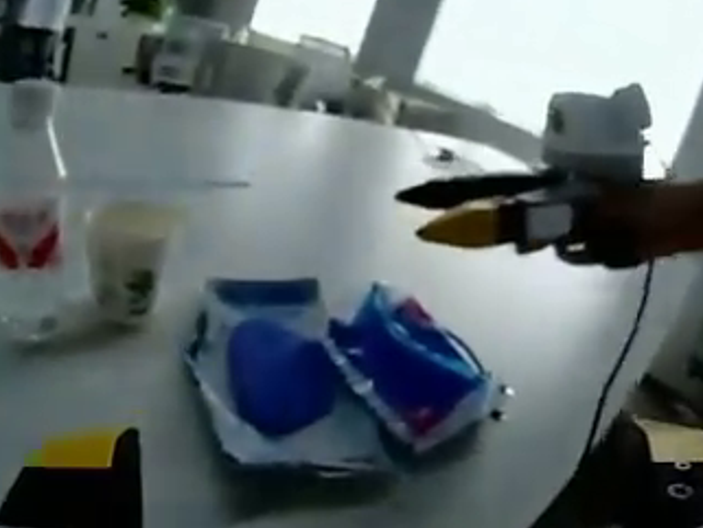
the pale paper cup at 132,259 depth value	0.295 metres.
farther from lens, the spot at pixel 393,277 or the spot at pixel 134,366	The spot at pixel 393,277.
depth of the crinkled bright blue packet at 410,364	0.333 metres.
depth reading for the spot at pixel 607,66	2.082 metres.
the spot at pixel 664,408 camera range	1.617 metres.
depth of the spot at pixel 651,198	0.297 metres.
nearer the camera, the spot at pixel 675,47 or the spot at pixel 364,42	The spot at pixel 675,47.
